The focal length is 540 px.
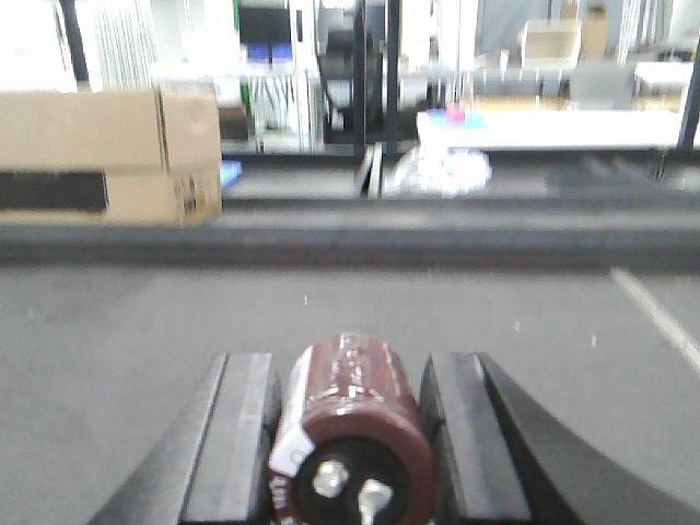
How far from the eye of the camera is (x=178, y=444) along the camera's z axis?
82 millimetres

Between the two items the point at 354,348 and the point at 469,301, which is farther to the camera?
the point at 469,301

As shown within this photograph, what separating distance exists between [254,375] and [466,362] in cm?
4.1

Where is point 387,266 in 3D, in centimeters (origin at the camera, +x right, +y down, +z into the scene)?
(6.3, 3.5, 88.2)

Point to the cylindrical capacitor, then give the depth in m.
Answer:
(347, 384), 0.096 m

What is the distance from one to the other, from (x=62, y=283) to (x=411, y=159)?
981 millimetres

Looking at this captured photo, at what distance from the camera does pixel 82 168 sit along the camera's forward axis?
89.6 cm

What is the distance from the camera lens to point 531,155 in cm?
165.4

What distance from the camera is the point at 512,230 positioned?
84.3 cm

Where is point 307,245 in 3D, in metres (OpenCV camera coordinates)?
(-0.067, 0.001, 0.885)

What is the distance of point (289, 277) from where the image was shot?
2.841ft

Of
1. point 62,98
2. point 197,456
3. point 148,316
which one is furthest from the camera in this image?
point 62,98

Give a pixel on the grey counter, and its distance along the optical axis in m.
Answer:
[131, 328], 0.737 m

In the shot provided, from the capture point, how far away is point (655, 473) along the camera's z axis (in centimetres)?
48.4

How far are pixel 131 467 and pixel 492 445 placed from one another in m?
0.508

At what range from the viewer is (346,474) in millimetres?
86

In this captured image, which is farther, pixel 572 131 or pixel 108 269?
pixel 572 131

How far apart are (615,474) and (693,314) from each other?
78.5 centimetres

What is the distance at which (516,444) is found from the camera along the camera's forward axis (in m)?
0.081
